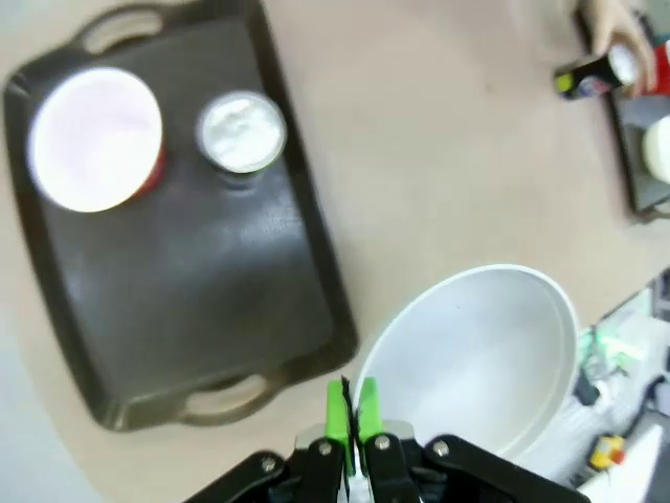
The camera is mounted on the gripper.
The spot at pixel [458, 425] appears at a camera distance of 6.6in.
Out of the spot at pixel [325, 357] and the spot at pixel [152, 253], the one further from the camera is the spot at pixel [325, 357].
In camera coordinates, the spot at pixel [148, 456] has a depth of 12.6in.
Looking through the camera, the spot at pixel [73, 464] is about 11.6in away.
